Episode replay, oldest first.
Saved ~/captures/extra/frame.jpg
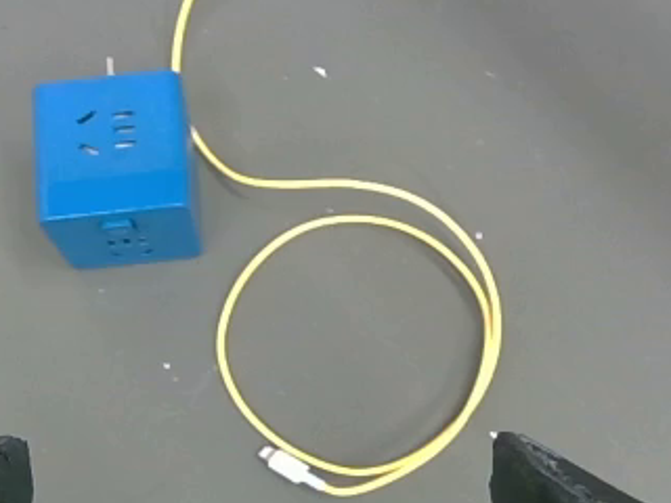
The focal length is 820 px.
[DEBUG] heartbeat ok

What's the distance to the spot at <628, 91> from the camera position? 0.402 m
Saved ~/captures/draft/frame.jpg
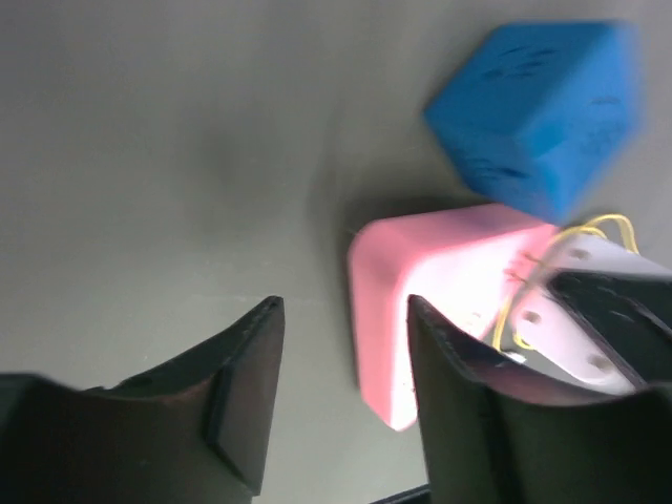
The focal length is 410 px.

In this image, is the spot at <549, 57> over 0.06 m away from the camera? Yes
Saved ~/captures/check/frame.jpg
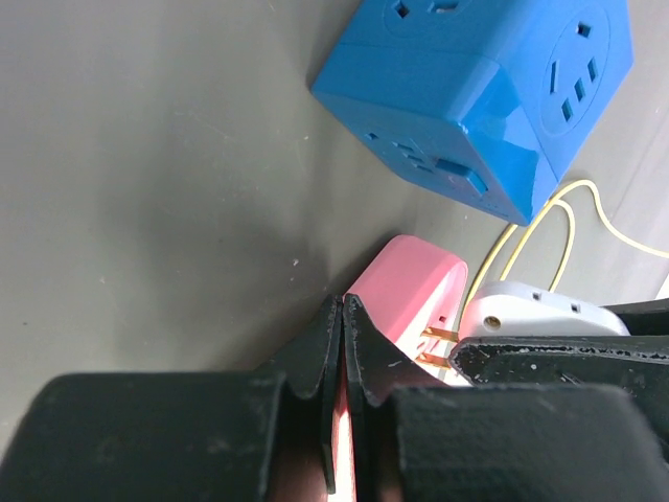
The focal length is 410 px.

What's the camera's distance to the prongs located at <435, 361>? 0.169 m
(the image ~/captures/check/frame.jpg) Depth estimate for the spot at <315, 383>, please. 0.072 m
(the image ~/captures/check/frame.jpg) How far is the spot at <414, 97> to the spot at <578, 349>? 0.093 m
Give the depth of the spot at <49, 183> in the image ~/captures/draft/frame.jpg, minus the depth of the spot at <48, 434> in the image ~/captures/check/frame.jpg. 0.095 m
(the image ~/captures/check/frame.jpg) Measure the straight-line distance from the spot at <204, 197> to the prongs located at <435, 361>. 0.112 m
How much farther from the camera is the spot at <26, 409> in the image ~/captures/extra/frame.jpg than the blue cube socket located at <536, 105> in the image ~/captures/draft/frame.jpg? 0.186 m
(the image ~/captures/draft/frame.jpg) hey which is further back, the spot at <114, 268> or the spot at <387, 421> The spot at <387, 421>
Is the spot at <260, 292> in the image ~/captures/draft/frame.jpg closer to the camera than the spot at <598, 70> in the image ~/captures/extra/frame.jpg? Yes
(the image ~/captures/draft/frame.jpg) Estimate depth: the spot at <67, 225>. 0.134 m
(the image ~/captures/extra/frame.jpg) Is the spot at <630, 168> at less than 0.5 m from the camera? Yes
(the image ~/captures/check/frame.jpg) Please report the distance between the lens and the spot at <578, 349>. 0.126 m
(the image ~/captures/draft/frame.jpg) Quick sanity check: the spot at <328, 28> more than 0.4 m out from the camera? No
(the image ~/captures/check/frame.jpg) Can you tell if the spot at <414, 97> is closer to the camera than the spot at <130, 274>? Yes
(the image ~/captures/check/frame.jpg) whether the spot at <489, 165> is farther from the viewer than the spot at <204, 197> No
